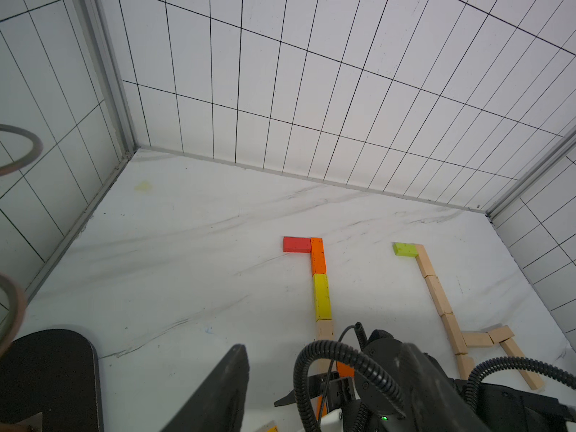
**Question:** Work out how far left or right the plain wood block near (324,328) is from the claw.
**Answer:** Right: 12 mm

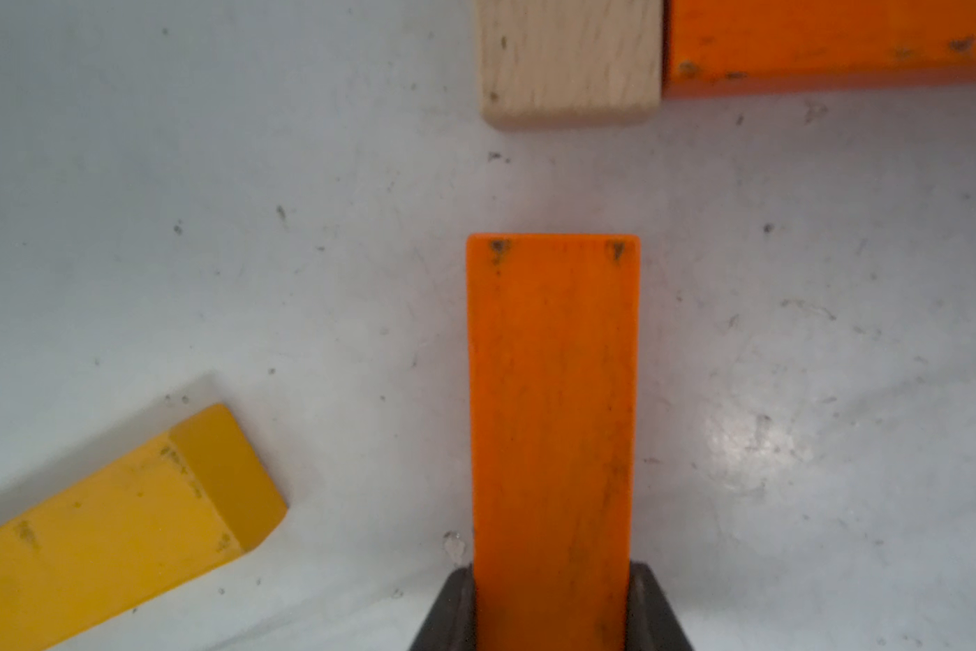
**Question:** Work out how far left or right the pale wooden block near (567,12) is from the claw.
**Answer:** Right: 2 mm

